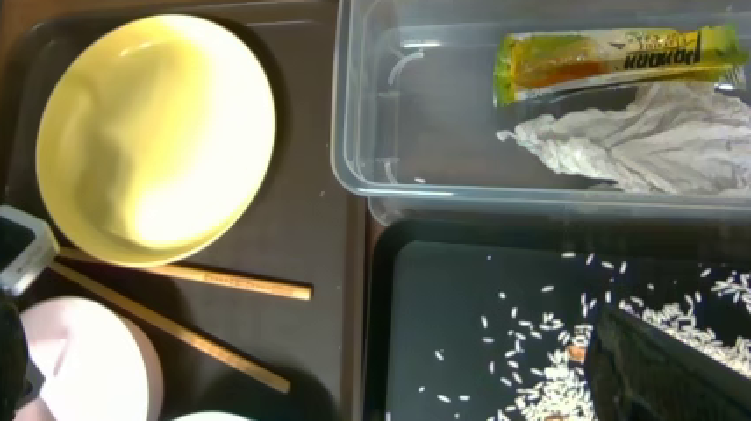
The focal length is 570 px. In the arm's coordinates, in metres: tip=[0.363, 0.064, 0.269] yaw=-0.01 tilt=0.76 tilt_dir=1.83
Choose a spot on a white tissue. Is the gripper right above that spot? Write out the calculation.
White tissue: at (683, 146)
Going straight down, the gripper lands at: (410, 331)
Gap right in the image ≈ 0.160 m
Gap up in the image ≈ 0.103 m
Image right, in the arm's axes = (cos(yaw), sin(yaw)) = (cos(-0.01), sin(-0.01)) = (1.000, -0.010)
Image up, in the arm's axes = (-sin(yaw), cos(yaw)) = (0.010, 1.000)
Move = gap right × image right + gap up × image up = 0.160 × (1.000, -0.010) + 0.103 × (0.010, 1.000) = (0.161, 0.101) m
Goal = tip + move = (0.363, 0.064) + (0.161, 0.101) = (0.524, 0.165) m
Distance to move = √(0.161² + 0.101²) = 0.190 m
Lined up (within 0.02 m)? 0.190 ≥ 0.02, so no
